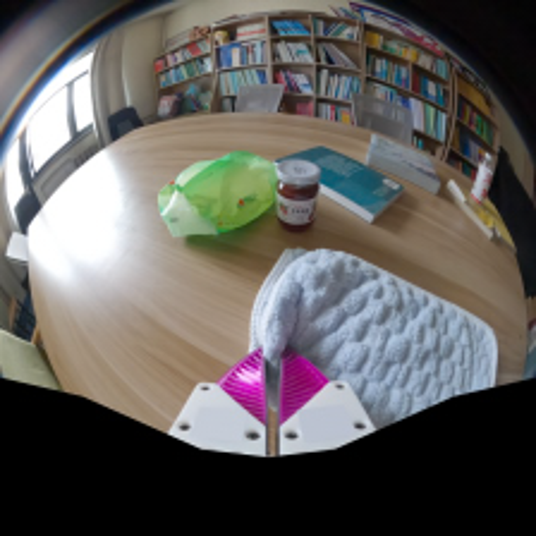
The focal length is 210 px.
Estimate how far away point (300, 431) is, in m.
0.064
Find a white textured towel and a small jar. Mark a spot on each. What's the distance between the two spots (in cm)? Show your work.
White textured towel: at (403, 348), depth ≈ 15.1 cm
Small jar: at (297, 187), depth ≈ 24.0 cm
Difference in the image plane ≈ 19.1 cm
Depth difference = 24.0 - 15.1 = 8.9 cm
Distance = sqrt(difference in the image plane^2 + depth difference^2) = sqrt(19.1^2 + 8.9^2) = 21.1 cm
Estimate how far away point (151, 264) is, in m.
0.275
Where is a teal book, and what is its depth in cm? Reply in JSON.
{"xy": [360, 187], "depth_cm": 34.3}
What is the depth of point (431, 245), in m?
0.280
